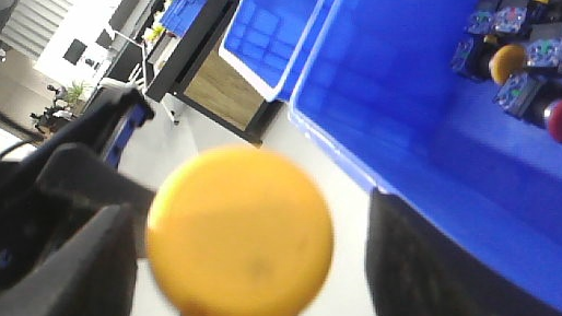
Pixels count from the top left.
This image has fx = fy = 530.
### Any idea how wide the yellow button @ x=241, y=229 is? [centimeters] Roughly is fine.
Approximately 4 cm

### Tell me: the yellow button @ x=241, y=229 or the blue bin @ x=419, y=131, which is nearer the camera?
The yellow button

